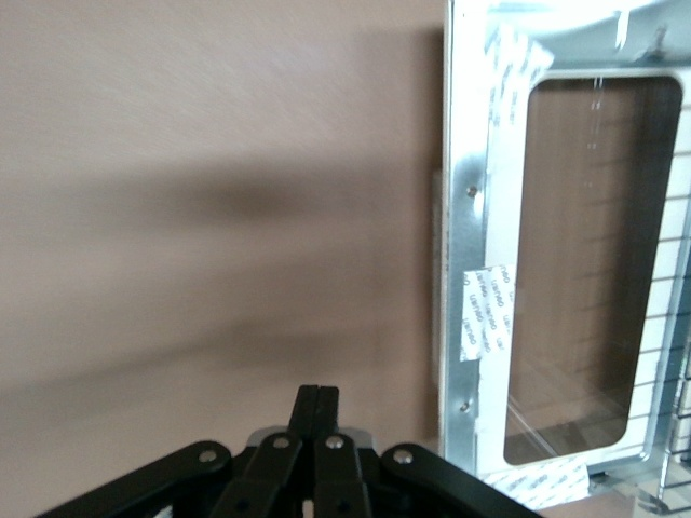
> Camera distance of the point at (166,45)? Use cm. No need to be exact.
The depth is 18cm.
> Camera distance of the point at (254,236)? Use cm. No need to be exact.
The depth is 22cm.
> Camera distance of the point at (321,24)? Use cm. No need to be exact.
The depth is 20cm.
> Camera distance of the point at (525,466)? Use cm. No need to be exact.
The depth is 26cm.
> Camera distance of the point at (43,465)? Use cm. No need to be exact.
The depth is 22cm.
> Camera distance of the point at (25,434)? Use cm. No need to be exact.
The depth is 21cm.
